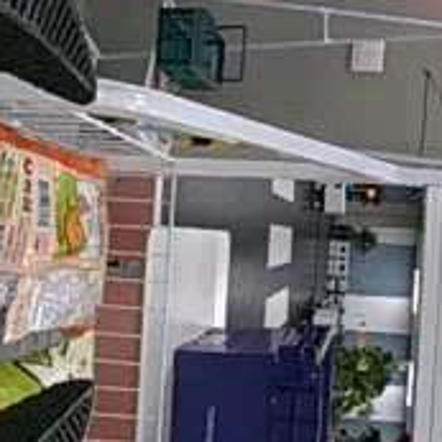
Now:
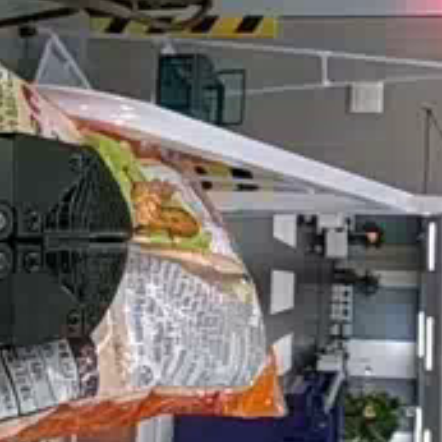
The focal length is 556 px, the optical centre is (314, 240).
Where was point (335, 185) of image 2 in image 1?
[327, 159]
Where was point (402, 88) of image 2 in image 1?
[402, 47]
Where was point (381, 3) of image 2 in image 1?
out of view
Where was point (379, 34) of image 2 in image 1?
out of view
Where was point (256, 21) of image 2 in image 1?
out of view
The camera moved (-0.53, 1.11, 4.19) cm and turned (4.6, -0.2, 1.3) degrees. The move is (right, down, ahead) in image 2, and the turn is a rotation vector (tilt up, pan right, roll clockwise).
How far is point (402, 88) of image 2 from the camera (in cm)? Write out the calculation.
Match in image 1: (402, 47)
Lens distortion: small
Corrected for the turn = (402, 47) rotated by (-4.6, 0.2, -1.3) degrees = (398, 94)
Shift in y = 94 − 88 = 6 px, too small to triangulate
Estimated depth ≈ 217.6 cm
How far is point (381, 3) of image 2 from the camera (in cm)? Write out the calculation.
Match in image 1: out of view, so can't triangulate
Estimated depth ≈ 228.2 cm
